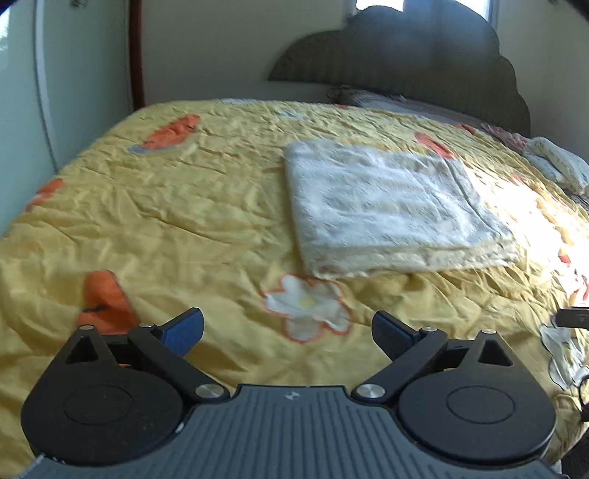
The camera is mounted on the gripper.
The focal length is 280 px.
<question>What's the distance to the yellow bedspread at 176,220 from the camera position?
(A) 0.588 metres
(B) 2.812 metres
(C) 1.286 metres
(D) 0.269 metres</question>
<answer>D</answer>
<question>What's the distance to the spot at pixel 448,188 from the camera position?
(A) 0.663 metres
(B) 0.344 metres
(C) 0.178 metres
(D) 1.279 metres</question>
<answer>B</answer>
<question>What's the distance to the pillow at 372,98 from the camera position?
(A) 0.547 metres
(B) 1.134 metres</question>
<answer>B</answer>
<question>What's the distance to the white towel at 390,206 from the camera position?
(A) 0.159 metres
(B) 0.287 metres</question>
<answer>B</answer>
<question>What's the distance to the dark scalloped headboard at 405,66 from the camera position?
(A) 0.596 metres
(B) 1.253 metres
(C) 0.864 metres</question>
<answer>B</answer>
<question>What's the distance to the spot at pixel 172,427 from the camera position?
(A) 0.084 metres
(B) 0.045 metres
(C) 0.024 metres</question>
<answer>B</answer>
